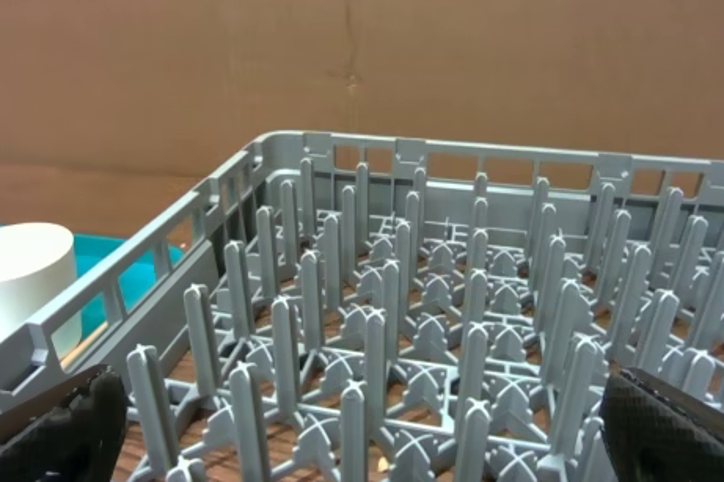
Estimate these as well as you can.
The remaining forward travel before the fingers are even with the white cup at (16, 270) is 19 centimetres.
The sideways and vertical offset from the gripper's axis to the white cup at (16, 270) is 22 centimetres to the left and 9 centimetres down.
